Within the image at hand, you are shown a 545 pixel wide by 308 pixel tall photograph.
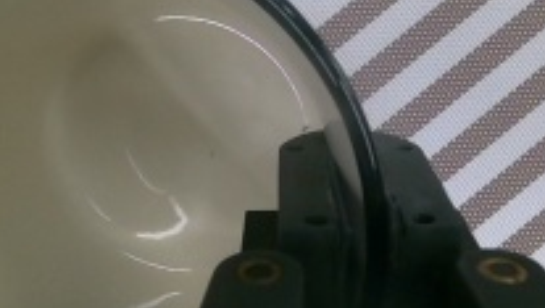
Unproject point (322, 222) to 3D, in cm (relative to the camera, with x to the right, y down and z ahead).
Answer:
(0.7, 0.9, 7.8)

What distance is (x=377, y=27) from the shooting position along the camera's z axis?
22.5 centimetres

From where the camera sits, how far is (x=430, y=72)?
0.225 m

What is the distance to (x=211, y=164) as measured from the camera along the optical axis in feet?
0.555

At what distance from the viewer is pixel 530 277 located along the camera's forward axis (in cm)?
6.7

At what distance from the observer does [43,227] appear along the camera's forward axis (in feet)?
0.436

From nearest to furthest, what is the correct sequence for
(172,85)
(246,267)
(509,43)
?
(246,267), (172,85), (509,43)

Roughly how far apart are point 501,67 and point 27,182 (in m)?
0.179

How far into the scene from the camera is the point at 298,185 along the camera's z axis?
0.285ft

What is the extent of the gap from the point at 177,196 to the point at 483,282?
116 mm

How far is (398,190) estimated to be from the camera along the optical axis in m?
0.083

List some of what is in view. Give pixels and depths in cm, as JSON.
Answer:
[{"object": "mug", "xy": [53, 185], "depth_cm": 14.5}]

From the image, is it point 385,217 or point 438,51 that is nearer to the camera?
point 385,217

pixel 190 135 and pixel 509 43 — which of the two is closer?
pixel 190 135

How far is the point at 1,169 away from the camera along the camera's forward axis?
0.385 ft

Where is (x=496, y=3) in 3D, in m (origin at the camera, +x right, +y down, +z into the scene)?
(0.090, -0.060, 0.224)

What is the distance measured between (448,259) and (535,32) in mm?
183

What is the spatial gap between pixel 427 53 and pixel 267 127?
9.2cm
